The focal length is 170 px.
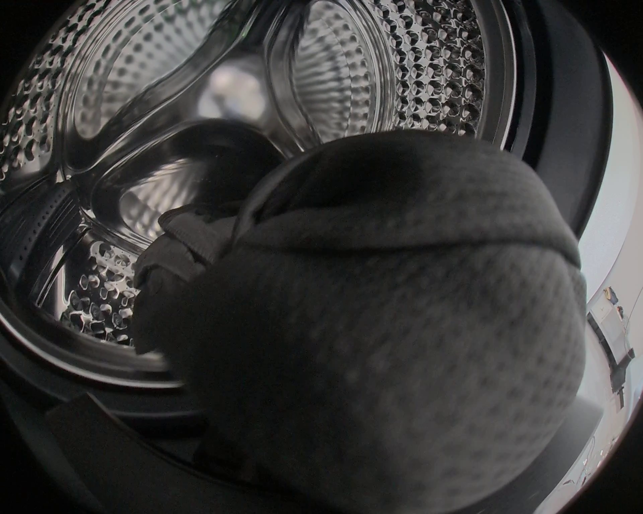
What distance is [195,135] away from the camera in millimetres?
149

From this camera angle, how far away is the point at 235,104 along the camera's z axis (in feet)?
0.489
